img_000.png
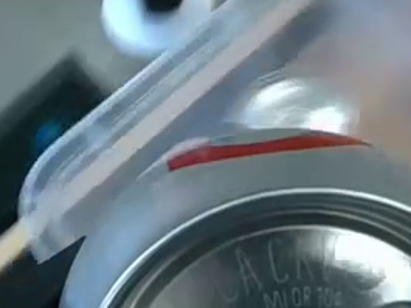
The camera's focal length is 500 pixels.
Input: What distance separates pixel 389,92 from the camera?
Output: It's about 38.6 centimetres away.
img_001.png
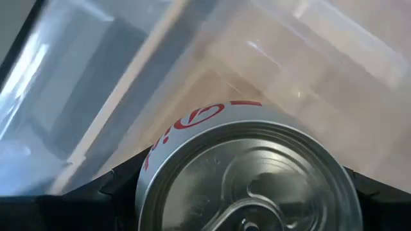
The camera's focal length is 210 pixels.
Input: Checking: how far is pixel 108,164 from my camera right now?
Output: Its depth is about 25.4 centimetres.
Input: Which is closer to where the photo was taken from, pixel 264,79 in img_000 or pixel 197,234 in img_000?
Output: Pixel 197,234 in img_000, it seems.
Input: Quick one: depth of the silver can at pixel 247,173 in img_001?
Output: Approximately 6.9 centimetres.
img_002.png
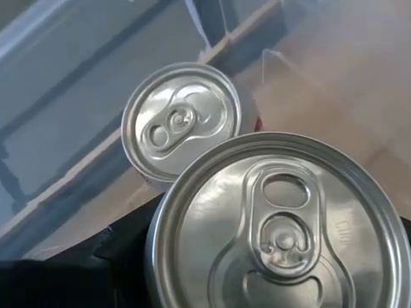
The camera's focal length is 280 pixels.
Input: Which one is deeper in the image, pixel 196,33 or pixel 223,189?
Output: Pixel 196,33, by depth.
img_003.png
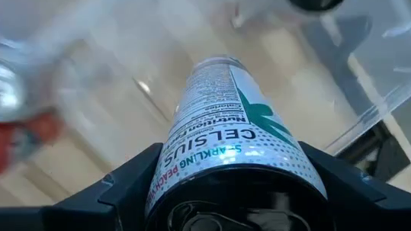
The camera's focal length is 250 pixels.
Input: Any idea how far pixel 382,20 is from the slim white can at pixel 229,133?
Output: I'd say 37.5 centimetres.
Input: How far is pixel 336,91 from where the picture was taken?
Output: I'd say 35.4 centimetres.
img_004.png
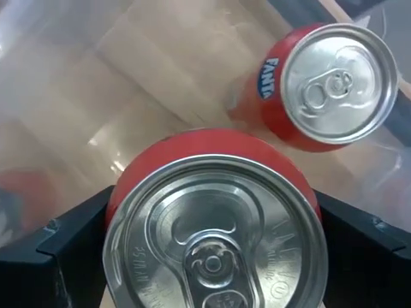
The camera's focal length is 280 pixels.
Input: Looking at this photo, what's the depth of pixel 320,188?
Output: 27.0 centimetres.
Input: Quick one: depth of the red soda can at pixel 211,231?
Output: Roughly 7.5 centimetres.
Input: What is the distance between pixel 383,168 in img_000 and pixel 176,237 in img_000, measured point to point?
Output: About 3.3 centimetres apart.
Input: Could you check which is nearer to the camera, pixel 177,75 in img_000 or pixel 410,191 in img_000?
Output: Going with pixel 410,191 in img_000.
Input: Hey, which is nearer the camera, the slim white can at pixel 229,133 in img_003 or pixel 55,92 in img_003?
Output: The closer one is the slim white can at pixel 229,133 in img_003.
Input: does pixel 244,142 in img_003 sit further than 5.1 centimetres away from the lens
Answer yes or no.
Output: yes
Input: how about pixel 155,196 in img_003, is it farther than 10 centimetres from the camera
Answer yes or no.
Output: no
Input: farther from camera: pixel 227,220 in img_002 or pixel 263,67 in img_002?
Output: That's pixel 263,67 in img_002.
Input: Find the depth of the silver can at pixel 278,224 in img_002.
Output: Close to 7.2 centimetres.
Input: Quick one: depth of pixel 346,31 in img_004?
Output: Roughly 13.0 centimetres.
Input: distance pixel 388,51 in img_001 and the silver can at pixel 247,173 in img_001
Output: Estimated: 22.1 centimetres.
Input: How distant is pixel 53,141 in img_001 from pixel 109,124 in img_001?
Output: Roughly 8.3 centimetres.
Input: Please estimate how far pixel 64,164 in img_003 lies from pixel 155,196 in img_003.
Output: The distance is about 32.7 centimetres.
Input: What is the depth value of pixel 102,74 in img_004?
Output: 23.8 centimetres, roughly.
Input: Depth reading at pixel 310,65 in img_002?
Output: About 24.3 centimetres from the camera.
